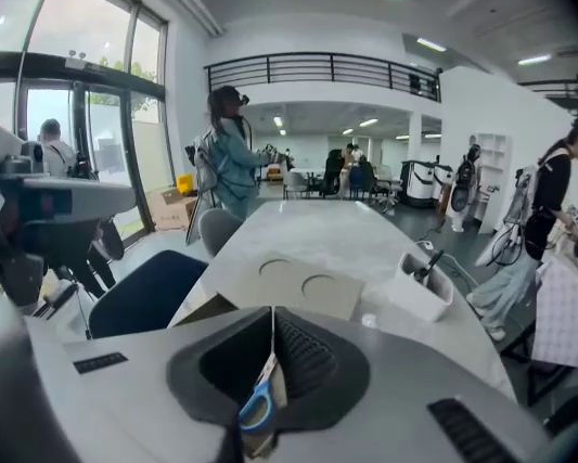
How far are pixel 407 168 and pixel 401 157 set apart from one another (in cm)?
148.1

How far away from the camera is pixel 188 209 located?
2173 millimetres

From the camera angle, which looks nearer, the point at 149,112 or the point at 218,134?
the point at 218,134

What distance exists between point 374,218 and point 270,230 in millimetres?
511

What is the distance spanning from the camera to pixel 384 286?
0.346 m

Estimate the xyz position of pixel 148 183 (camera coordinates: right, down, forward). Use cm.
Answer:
(-240.6, -81.7, 214.1)

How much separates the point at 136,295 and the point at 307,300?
13.70 inches

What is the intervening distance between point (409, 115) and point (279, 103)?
3.233 meters

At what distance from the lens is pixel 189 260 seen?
1.277 feet

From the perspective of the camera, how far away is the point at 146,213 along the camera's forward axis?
2096 millimetres

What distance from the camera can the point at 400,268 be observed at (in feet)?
0.913

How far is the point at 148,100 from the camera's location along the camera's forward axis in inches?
68.06

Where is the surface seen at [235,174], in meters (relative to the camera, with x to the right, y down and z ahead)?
(-0.348, -0.381, 0.998)

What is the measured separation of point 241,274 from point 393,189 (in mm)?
3744

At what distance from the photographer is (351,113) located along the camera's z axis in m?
3.544

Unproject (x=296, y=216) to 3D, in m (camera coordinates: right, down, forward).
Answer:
(0.038, -0.075, 0.792)

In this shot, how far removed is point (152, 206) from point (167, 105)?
77.60 inches

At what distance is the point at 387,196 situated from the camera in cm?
311.3

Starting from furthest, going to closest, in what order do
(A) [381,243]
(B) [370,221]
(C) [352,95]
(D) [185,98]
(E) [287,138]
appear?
(E) [287,138] > (C) [352,95] > (D) [185,98] > (B) [370,221] > (A) [381,243]

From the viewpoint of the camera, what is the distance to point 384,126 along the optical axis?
13.083ft

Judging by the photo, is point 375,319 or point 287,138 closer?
point 375,319

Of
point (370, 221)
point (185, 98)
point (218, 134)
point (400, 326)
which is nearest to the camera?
point (400, 326)

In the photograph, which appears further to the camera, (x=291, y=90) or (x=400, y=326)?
(x=291, y=90)
